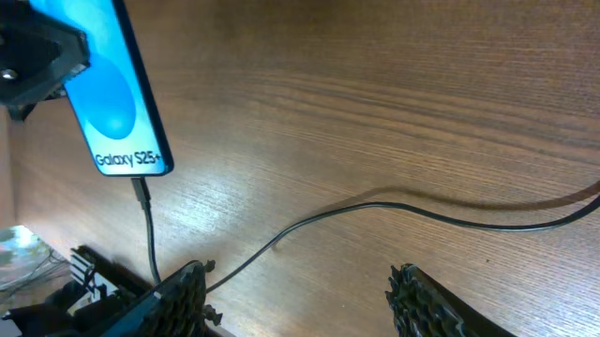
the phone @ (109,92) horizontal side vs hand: left
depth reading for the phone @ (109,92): 194 mm
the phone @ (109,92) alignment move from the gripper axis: 122 mm left, 35 mm up
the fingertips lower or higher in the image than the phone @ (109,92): lower
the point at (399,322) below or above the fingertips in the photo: below
